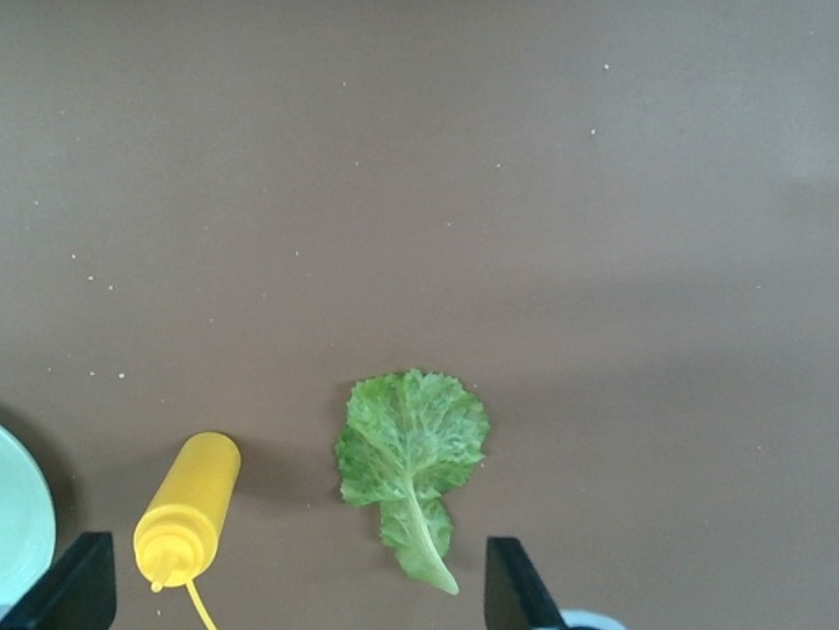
1. how far do the fingers have to go forward to get to the bottle at pixel (x=182, y=522)
Measure in cm. A rough figure will do. Number only.
18
2. Compute the lateral displacement of the lettuce at pixel (x=414, y=432) from the center of the fingertips. Measure in cm. A rough figure will do.
right by 6
3. What lateral correction lines the TCP up with the bottle at pixel (x=182, y=522) (cm)? A rough figure will do.
left by 8
4. how far do the fingers have to go forward to get to the lettuce at pixel (x=414, y=432)
Measure in cm. A rough figure will do. Number only.
31
